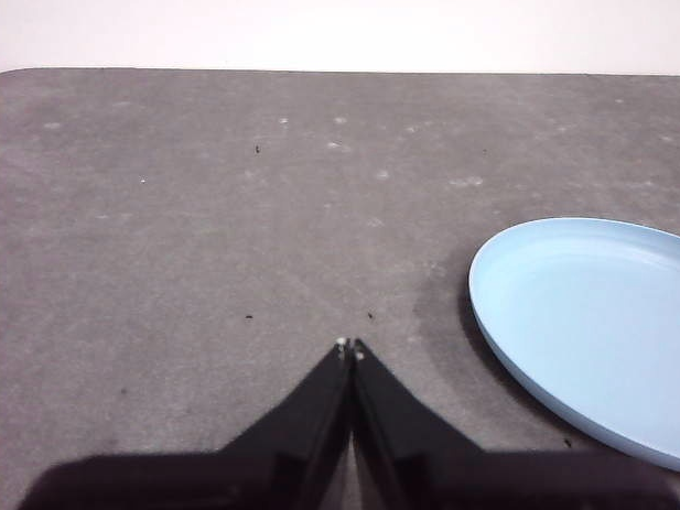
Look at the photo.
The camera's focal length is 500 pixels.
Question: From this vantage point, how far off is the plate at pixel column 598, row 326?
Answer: ~29.9 centimetres.

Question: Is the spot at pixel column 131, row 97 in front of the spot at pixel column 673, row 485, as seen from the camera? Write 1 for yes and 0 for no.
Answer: 0

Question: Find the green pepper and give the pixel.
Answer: Not in the image.

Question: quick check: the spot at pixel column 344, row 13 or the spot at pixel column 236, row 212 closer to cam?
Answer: The spot at pixel column 236, row 212.

